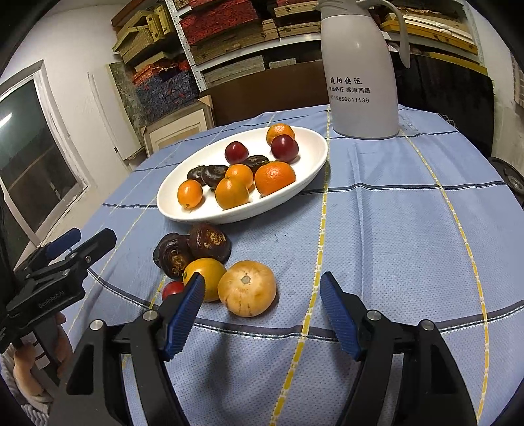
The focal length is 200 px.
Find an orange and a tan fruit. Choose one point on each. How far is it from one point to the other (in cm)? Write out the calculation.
Orange: pixel (273, 176), depth ≈ 20.2 cm
Tan fruit: pixel (248, 286), depth ≈ 13.1 cm
Difference across the image ≈ 9.2 cm
Depth difference = 20.2 - 13.1 = 7.1 cm
Straight-line distance = √(difference across the image² + depth difference²) = √(9.2² + 7.1²) = 11.6 cm
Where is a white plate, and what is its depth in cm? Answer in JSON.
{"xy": [210, 157], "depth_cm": 36.1}
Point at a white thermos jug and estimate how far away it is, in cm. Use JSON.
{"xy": [355, 114], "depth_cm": 28.3}
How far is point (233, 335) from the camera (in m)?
0.136
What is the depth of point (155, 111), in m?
1.244
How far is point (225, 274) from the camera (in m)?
0.141
